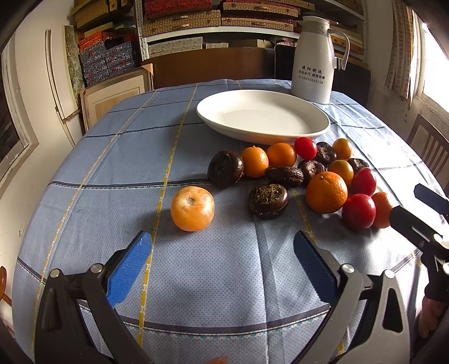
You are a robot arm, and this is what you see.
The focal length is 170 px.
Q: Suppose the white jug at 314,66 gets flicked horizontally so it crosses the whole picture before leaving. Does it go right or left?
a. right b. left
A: b.
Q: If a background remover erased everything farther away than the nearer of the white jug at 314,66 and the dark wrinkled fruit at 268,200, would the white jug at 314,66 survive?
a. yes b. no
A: b.
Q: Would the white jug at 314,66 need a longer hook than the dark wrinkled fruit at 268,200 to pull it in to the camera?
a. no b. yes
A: b.
